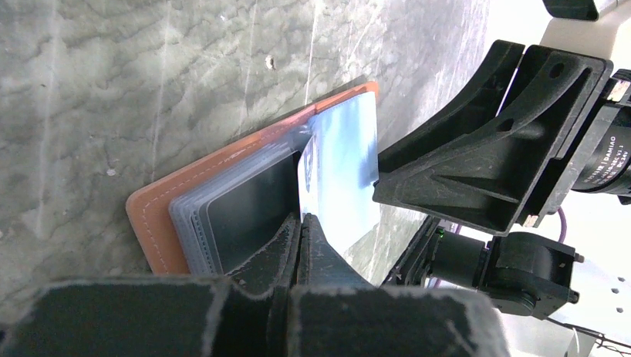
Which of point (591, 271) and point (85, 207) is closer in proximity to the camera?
point (85, 207)

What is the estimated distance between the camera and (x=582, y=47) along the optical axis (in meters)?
0.18

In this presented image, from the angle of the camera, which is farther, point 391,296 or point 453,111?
point 453,111

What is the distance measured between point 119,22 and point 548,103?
18.0 cm

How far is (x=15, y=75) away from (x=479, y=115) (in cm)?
22.3

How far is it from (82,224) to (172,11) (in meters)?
0.07

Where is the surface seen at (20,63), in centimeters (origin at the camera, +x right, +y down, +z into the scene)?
(-6.7, -2.6, 7.6)

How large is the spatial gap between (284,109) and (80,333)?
0.433ft

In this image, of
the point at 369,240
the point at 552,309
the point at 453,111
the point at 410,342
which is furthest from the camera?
the point at 552,309

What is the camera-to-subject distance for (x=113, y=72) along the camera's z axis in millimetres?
92

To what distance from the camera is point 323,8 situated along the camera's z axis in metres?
0.16

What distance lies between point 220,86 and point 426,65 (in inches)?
9.30

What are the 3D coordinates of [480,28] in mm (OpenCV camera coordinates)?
(231, -210, 459)

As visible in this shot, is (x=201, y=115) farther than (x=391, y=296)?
Yes

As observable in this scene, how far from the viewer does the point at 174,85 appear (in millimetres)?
107

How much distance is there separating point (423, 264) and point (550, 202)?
0.786 feet

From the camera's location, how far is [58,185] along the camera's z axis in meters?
0.09

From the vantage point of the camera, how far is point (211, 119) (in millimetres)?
122

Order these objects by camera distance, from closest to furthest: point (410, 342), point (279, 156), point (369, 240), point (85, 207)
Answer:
point (410, 342) → point (85, 207) → point (279, 156) → point (369, 240)

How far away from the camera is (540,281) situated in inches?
13.09

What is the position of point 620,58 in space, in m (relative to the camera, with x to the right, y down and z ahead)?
(0.161, -0.063, 0.173)

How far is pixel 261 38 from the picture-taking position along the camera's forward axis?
13.4 cm

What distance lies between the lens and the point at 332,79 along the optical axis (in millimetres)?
181
